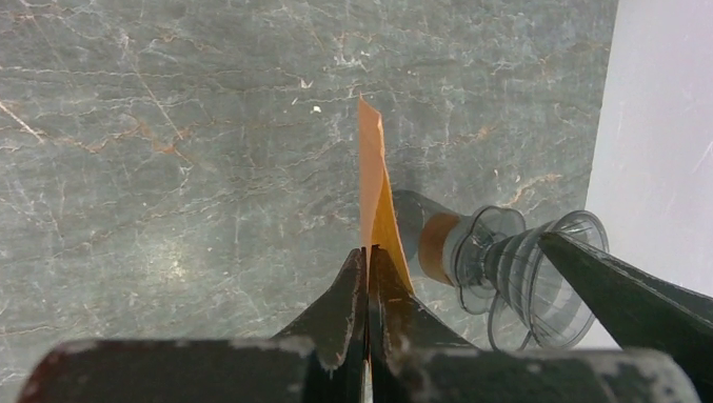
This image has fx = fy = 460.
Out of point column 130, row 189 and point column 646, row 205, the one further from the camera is point column 646, row 205.
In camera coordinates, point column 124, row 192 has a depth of 0.342 m.
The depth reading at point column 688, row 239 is 0.633 m.
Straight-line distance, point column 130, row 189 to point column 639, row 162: 0.708 m.
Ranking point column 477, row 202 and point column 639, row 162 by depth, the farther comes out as point column 639, row 162.
